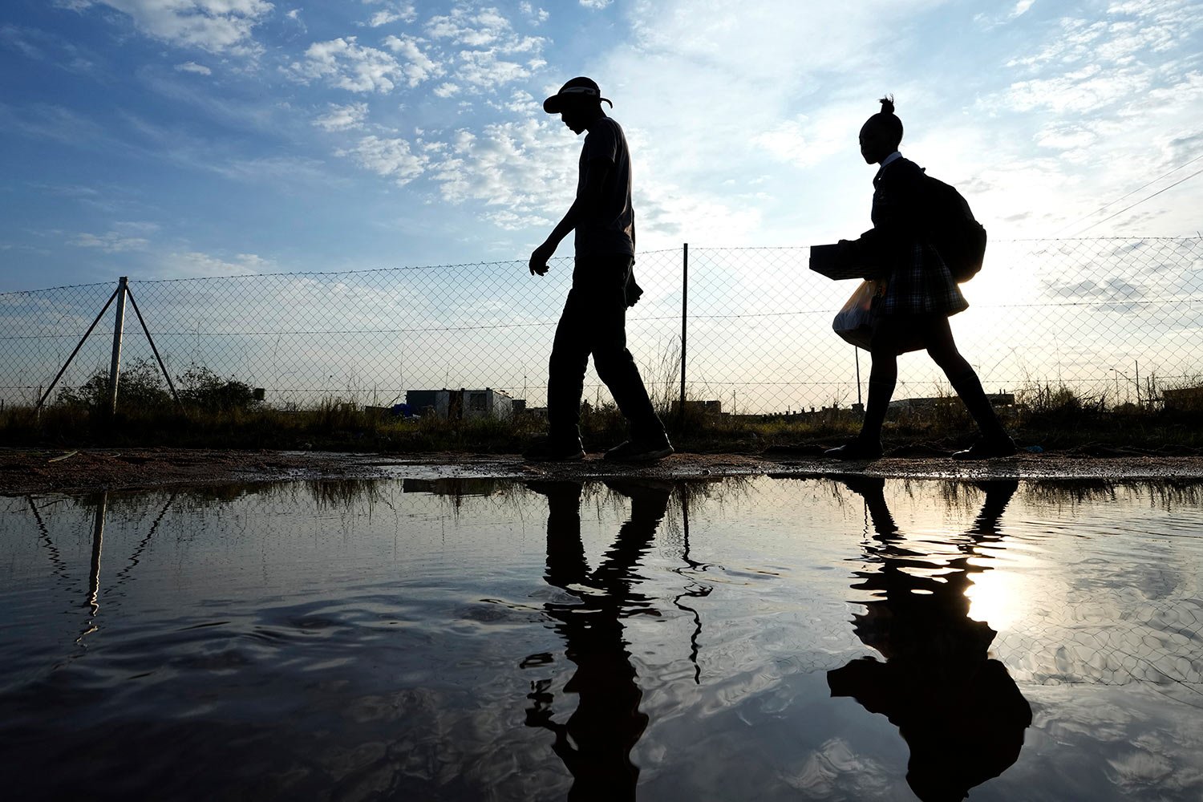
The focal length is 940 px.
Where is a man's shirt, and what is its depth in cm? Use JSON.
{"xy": [613, 194], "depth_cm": 404.4}
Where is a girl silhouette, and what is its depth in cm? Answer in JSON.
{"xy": [909, 296], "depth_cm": 410.2}
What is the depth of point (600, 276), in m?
4.028
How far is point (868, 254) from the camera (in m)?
4.188
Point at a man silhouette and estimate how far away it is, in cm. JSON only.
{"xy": [594, 291], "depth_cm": 403.1}
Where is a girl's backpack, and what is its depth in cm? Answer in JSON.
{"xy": [954, 230], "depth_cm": 409.9}
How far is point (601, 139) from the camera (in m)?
3.950
